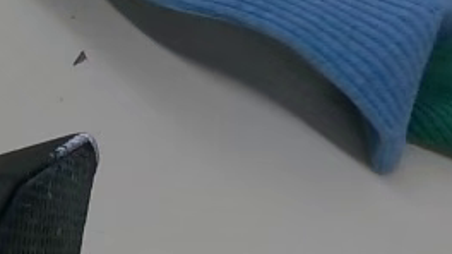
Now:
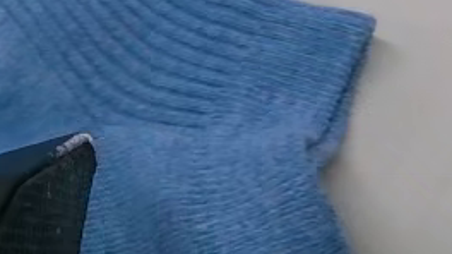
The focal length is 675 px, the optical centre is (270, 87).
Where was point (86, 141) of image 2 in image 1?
on the gripper
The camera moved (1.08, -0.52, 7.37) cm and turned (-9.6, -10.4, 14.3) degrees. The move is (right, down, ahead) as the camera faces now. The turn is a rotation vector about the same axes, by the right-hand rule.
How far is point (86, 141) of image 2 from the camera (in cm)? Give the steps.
In image 1: it moves with the camera, so can't triangulate
Depth by eye: about 9.7 cm
